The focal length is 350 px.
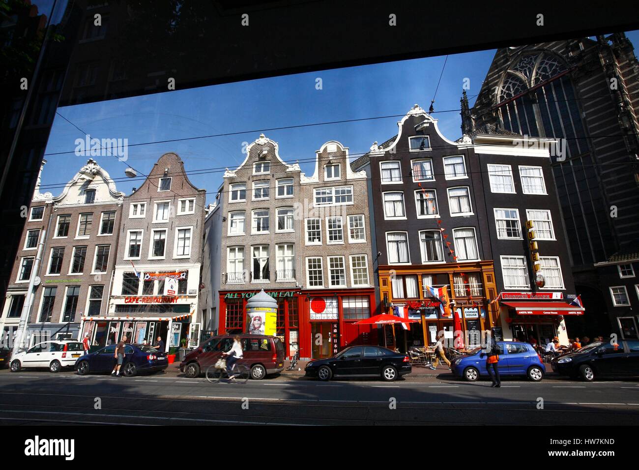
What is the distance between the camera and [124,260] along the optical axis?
25688mm

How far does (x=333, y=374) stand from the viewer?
47.7 feet

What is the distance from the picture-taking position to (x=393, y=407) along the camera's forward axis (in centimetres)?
709

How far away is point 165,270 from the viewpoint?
25.5m

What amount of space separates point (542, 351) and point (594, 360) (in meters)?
7.70

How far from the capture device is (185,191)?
26.2 metres

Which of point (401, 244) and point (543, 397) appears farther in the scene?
point (401, 244)

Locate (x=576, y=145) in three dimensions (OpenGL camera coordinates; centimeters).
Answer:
(2453, 857, -3297)

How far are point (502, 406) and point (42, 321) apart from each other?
26.4m

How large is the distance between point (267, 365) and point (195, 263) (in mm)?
12990

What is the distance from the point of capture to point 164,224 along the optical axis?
85.5ft

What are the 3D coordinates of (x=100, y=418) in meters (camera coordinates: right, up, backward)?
(-3.76, -3.14, -5.91)

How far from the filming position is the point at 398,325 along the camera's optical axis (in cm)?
2255

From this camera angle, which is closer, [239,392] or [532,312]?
[239,392]

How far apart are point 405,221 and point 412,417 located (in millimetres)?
18686

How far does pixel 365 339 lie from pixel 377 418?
1681 cm

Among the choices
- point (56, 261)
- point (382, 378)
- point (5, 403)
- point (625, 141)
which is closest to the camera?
point (5, 403)

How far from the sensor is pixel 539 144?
2578 cm

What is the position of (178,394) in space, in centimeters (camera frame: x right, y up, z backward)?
(-373, -422, -914)

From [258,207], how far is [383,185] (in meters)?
9.23

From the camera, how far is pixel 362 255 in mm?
23906

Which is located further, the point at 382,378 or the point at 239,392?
the point at 382,378

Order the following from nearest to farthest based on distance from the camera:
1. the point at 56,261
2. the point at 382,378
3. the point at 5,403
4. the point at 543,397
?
1. the point at 5,403
2. the point at 543,397
3. the point at 382,378
4. the point at 56,261
